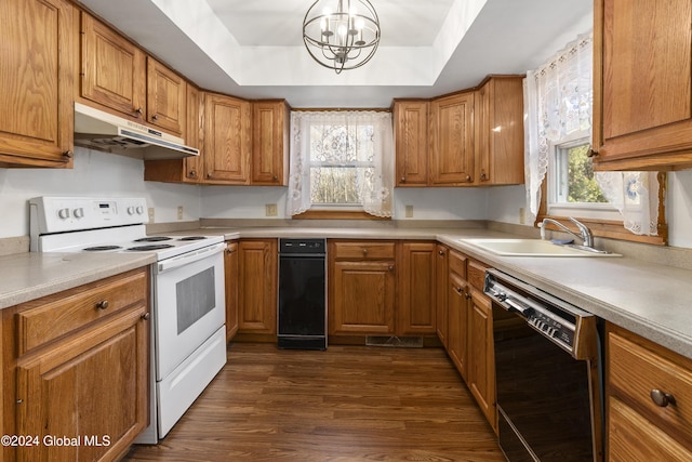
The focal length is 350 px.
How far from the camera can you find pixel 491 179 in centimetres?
255

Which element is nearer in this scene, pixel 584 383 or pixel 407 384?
pixel 584 383

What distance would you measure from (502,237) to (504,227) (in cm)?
39

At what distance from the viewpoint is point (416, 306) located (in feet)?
8.83

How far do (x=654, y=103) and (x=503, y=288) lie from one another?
77 centimetres

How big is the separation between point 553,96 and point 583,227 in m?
0.85

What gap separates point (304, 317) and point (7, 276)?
184 cm

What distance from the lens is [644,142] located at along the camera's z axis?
1063mm

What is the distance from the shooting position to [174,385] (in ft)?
5.72

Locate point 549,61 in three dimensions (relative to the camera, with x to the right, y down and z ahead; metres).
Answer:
(1.24, -1.03, 2.10)

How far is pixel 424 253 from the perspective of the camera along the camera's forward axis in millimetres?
2668

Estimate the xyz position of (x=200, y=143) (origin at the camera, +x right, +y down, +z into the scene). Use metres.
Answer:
(-1.15, -0.69, 2.73)

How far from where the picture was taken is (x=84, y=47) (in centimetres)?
166

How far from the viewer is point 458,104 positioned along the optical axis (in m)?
2.80

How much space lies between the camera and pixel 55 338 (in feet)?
3.56

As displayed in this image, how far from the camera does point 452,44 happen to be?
215cm

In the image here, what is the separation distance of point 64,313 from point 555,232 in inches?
98.1

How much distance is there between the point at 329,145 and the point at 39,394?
2671 millimetres

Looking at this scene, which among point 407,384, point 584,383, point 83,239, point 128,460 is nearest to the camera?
point 584,383

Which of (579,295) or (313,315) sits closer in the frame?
(579,295)

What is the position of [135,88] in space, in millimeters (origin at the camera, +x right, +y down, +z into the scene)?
(-1238, -840, 2033)

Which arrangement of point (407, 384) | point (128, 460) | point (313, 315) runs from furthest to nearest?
point (313, 315) > point (407, 384) > point (128, 460)
